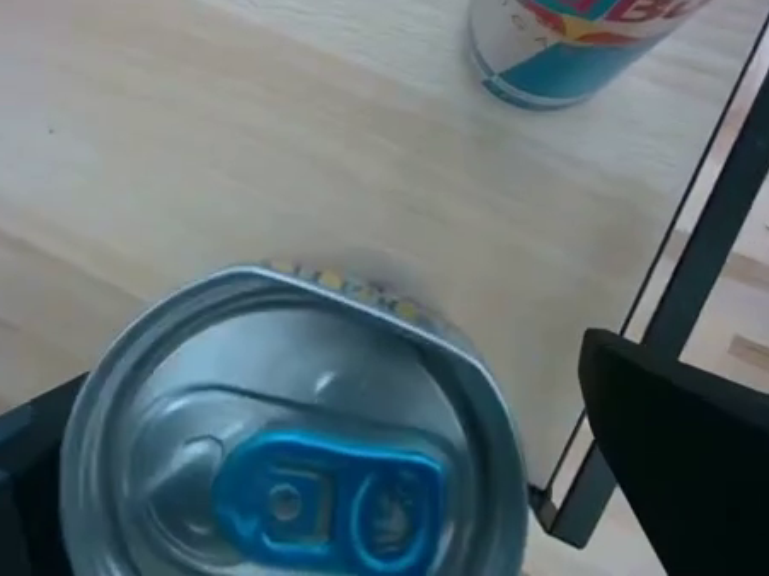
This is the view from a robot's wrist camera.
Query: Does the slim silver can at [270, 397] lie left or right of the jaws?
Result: My answer: left.
